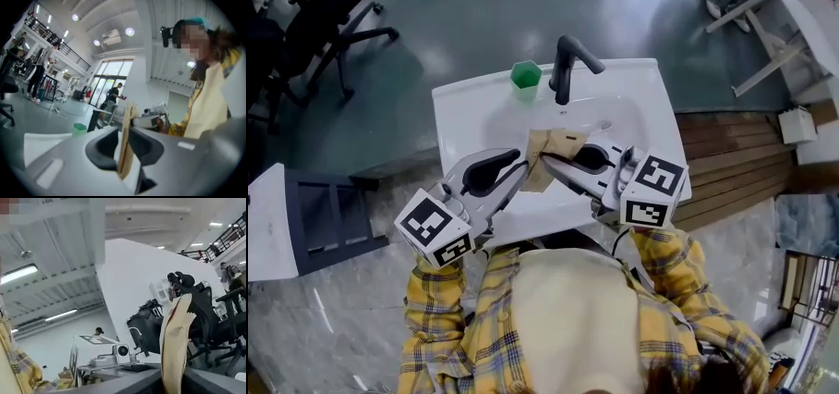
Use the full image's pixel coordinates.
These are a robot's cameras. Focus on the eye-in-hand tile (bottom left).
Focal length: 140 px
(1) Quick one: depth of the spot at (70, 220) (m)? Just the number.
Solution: 2.075
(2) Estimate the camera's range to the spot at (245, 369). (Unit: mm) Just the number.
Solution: 831
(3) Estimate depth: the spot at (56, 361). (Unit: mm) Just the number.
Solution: 5031
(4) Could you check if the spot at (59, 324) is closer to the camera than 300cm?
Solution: no
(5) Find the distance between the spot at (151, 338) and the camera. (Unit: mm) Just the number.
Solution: 2261
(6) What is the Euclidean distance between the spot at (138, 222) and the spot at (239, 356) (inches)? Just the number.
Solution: 280.0
